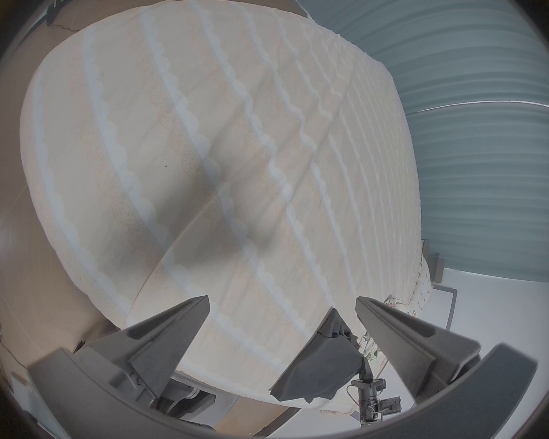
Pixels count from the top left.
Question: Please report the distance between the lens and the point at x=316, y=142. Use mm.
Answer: About 232 mm.

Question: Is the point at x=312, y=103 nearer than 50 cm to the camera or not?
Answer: Yes.

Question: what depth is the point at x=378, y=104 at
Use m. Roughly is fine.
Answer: About 0.42 m.

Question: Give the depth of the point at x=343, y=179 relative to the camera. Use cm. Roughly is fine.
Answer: About 28 cm.

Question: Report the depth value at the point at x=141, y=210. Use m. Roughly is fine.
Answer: About 0.12 m.

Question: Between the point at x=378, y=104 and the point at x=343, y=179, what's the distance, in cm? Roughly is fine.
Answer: About 43 cm.

